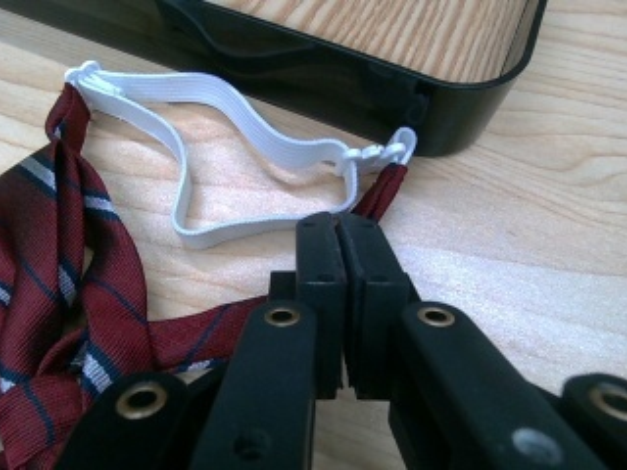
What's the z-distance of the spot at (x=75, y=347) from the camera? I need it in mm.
About 87 mm.

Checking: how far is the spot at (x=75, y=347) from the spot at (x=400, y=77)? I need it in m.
About 0.096 m.

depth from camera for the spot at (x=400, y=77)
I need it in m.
About 0.104 m.

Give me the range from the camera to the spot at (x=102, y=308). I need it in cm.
About 8.9 cm.

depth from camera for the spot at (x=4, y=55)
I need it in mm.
About 146 mm.

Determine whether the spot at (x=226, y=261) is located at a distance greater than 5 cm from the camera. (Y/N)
Y.

